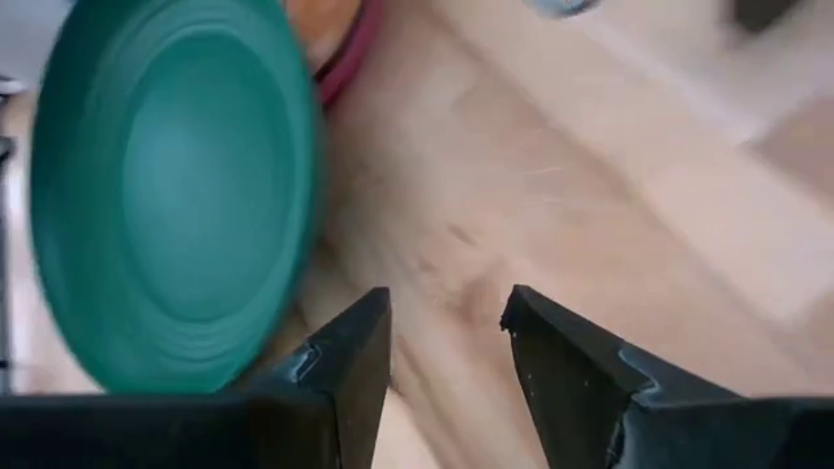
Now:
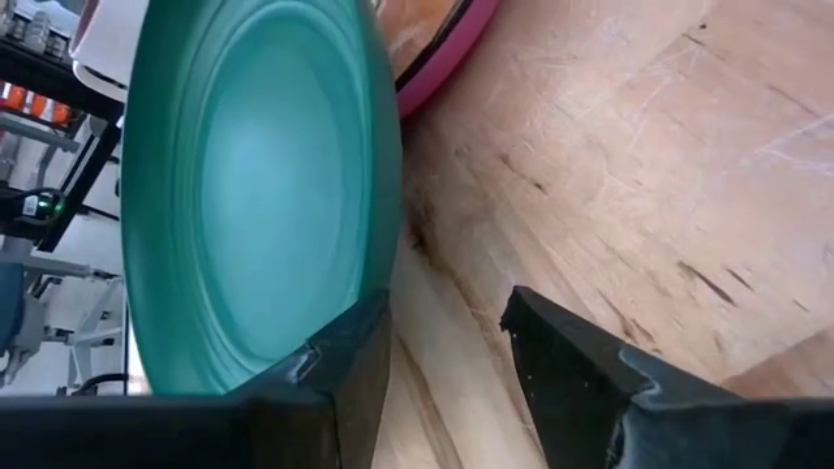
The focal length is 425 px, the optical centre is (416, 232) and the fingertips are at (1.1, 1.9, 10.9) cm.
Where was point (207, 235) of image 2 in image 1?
[130, 229]
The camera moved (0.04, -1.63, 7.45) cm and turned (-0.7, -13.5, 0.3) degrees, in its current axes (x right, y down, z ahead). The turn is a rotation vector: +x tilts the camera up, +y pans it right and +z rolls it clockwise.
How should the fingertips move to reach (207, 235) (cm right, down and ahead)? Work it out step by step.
Same point in image 1: (130, 229)
Lens distortion: small
With the camera's turn undone = (130, 229) rotated by (0.7, 13.5, -0.3) degrees = (258, 226)
Disparity in x = 258 - 207 = 51 px
Pixels from centre = 258 - 416 = -158 px
Depth = (focal length * move right - pixels from centre * move ahead) / disparity = (425 * 0.04 - (-158) * 7.45) / 51 = (17 - (-1177.1)) / 51 = 1194.1 / 51 = 23.4 cm
Right of the camera = (x - centre x) * depth / focal length = (207 - 416) * 23.4 / 425 = -11.5 cm
Down from the camera = (y - centre y) * depth / focal length = (235 - 232) * 23.4 / 425 = 0.2 cm
Offset = (right, down, depth) - fingertips = (-11.5, 0.2, 23.4) - (1.1, 1.9, 10.9) = (-12.6, -1.7, 12.5) cm
If I closed now, would that point be between the fingertips? no
